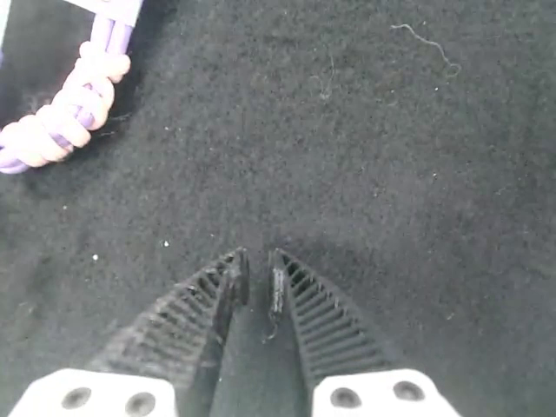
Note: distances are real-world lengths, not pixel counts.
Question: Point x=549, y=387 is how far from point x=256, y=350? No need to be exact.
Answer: 4 inches.

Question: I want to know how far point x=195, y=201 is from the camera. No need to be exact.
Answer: 6 inches.

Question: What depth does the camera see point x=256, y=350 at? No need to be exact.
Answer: 6 inches.

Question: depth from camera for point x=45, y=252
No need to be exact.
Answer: 6 inches.

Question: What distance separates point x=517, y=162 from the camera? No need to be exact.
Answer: 6 inches.

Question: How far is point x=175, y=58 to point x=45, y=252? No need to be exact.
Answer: 4 inches.

